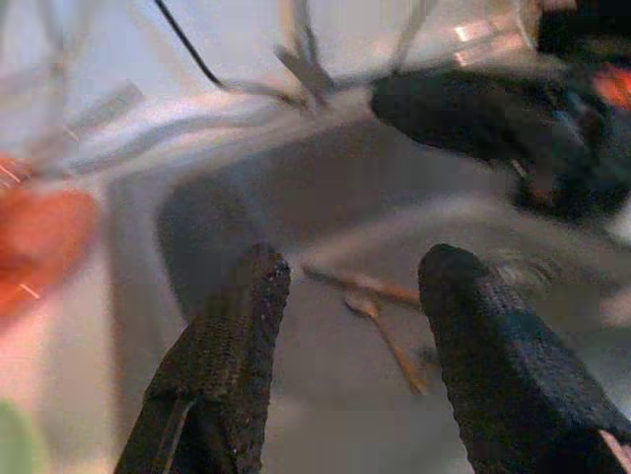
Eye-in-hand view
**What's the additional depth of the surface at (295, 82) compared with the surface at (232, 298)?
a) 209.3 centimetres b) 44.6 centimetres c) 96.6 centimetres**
b

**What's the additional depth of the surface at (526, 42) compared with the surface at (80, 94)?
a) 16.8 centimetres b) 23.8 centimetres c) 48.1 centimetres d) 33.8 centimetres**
a

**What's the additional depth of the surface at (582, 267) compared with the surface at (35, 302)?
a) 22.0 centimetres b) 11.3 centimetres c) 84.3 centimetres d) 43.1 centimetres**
a

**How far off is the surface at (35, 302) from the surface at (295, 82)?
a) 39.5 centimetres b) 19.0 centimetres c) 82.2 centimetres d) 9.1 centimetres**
a

